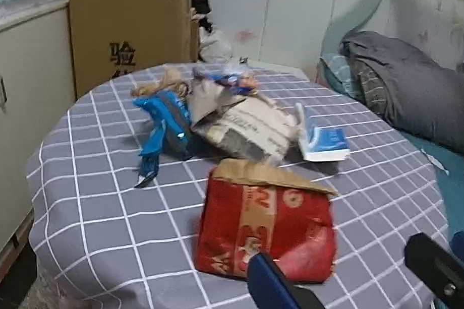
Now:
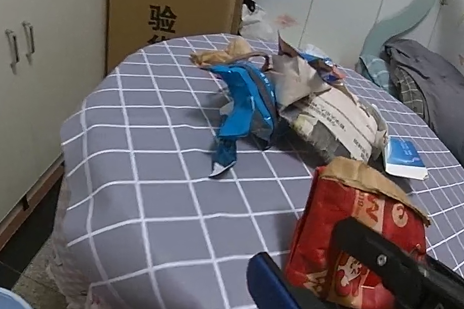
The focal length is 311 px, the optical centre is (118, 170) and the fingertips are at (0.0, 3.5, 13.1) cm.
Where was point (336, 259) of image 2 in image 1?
[235, 242]
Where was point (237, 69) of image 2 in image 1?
[152, 100]
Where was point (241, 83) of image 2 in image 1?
[155, 110]
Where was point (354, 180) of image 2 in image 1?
[240, 178]
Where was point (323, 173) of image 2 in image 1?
[213, 175]
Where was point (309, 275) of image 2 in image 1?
[214, 258]
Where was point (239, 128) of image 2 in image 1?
[154, 146]
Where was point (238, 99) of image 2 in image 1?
[157, 123]
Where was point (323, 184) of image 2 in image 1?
[214, 184]
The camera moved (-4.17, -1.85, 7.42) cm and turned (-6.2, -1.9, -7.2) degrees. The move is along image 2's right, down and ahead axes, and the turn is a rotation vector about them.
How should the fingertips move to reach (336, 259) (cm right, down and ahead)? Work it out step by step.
Same point in image 1: (235, 242)
Lens distortion: too large to triangulate
Depth by eye ≈ 14.0 cm
Right of the camera ≈ 12.4 cm
Down from the camera ≈ 5.1 cm
From the fingertips = (right, down, depth) - fingertips = (12.4, 5.1, 14.0) - (0.0, 3.5, 13.1) = (12.4, 1.6, 0.9) cm
Is that point where the fingertips would close? no
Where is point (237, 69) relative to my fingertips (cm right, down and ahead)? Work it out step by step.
Same point in image 1: (152, 100)
Lens distortion: too large to triangulate
Depth by eye ≈ 23.4 cm
Right of the camera ≈ 9.9 cm
Down from the camera ≈ -8.3 cm
From the fingertips = (right, down, depth) - fingertips = (9.9, -8.3, 23.4) - (0.0, 3.5, 13.1) = (9.9, -11.8, 10.3) cm
Is that point where the fingertips would close? no
